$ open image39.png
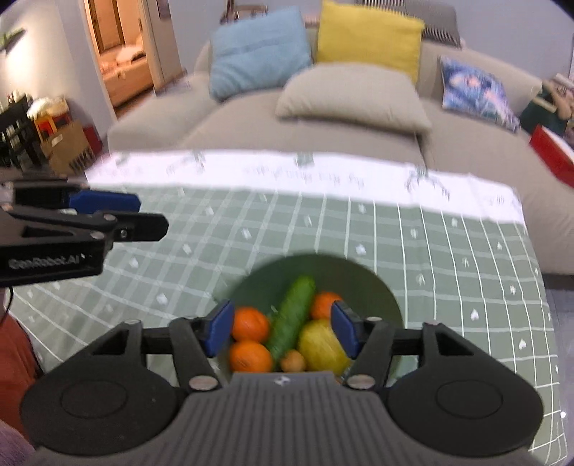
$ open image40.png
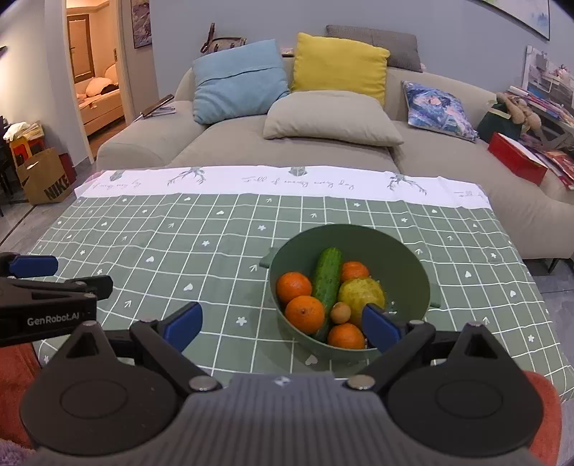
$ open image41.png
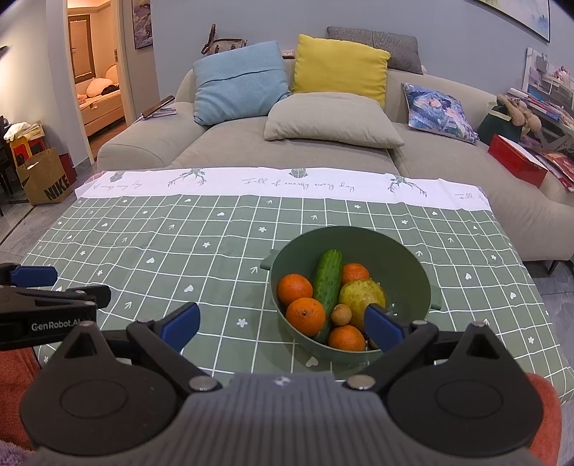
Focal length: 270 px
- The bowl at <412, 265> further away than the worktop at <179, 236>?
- no
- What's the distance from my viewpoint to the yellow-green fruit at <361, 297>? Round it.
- 12 inches
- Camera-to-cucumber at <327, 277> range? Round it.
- 14 inches
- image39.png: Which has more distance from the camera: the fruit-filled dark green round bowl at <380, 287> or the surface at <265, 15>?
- the surface at <265, 15>
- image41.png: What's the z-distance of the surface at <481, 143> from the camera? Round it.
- 38 inches
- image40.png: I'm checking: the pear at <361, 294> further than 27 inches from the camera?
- no
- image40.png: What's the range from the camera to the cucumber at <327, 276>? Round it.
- 13 inches
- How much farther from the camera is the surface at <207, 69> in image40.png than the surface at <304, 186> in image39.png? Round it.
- 20 inches
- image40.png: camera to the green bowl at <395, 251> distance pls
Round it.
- 14 inches
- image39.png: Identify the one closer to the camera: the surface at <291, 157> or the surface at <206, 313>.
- the surface at <206, 313>
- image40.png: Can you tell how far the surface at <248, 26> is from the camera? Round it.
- 44 inches
